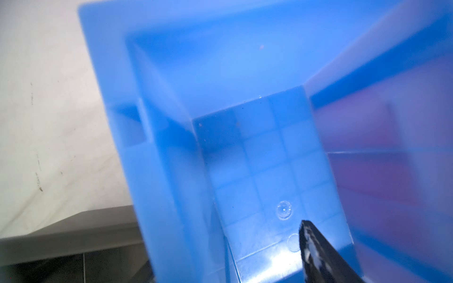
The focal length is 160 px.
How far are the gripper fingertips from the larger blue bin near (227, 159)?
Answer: 2.7 in
